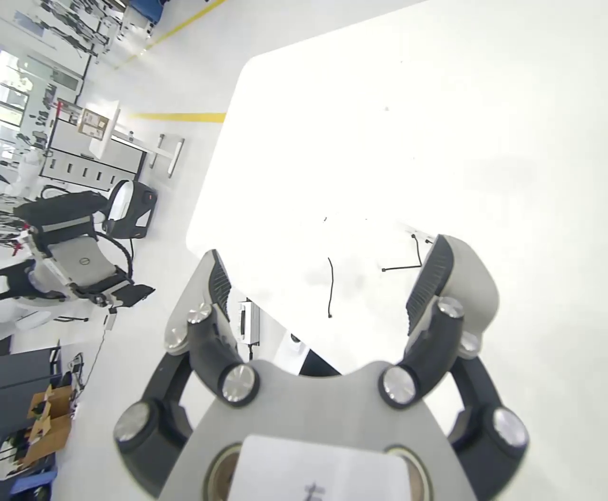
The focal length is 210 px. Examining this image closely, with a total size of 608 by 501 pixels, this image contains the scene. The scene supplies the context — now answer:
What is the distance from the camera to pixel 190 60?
2715 mm

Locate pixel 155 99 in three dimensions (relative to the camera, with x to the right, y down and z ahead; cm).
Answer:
(-249.8, -202.5, 316.9)

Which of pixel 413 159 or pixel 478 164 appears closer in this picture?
pixel 478 164

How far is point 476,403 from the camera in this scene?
65 mm

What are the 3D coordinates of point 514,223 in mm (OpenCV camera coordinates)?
(213, -12, 234)

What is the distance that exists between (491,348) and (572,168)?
0.204m

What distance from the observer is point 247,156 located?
0.542m

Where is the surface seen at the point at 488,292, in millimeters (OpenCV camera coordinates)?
(60, 21, 77)

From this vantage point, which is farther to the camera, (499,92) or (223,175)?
(223,175)

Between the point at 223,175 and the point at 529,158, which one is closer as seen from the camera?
the point at 529,158

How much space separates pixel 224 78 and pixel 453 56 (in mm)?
2565

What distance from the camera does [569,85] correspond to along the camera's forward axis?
0.741 feet

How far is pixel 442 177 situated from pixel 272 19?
8.103ft

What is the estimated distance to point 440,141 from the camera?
0.291m

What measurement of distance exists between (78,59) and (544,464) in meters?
7.118

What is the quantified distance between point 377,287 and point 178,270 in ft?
7.459

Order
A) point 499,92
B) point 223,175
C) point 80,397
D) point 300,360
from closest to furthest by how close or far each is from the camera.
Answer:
1. point 499,92
2. point 223,175
3. point 300,360
4. point 80,397

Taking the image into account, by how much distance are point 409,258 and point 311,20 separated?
2.064m

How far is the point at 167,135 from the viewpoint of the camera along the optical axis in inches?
108.50

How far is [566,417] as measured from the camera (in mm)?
191

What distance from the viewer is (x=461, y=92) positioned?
286 millimetres

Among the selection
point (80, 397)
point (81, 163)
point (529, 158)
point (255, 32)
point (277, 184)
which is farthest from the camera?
point (80, 397)

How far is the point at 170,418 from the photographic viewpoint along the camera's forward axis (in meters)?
0.064
